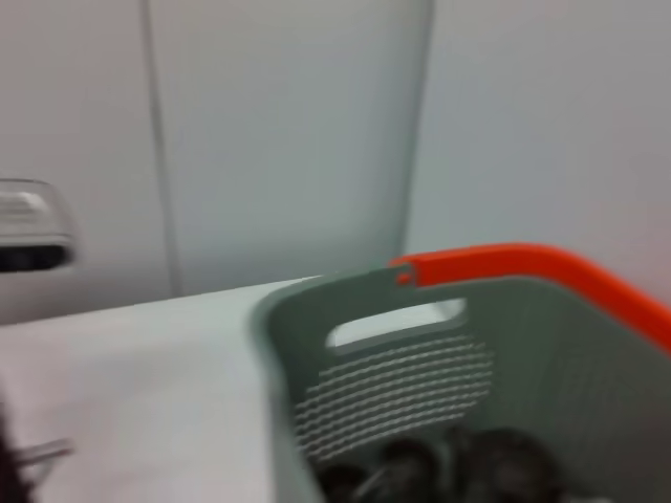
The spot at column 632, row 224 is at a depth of 47 centimeters.
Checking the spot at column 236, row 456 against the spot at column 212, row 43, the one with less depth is the spot at column 236, row 456.
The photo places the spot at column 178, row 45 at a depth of 59 centimeters.
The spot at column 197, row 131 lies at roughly 65 centimeters from the camera.
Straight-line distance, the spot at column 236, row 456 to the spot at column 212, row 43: 38 centimeters.
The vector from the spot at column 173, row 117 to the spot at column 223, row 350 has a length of 24 centimeters.
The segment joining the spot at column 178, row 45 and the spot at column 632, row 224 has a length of 42 centimeters.
